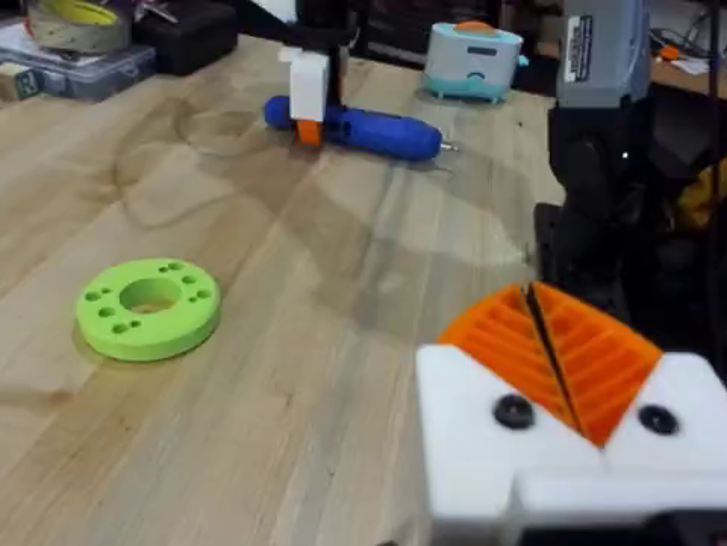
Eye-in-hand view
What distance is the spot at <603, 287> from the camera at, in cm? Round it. 45 centimetres.
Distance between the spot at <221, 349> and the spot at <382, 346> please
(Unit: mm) 109 millimetres.
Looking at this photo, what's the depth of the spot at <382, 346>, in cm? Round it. 39 centimetres.
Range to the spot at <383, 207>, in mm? 544 millimetres.
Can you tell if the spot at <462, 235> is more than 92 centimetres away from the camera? No.
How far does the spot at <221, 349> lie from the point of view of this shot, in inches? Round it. 15 inches.
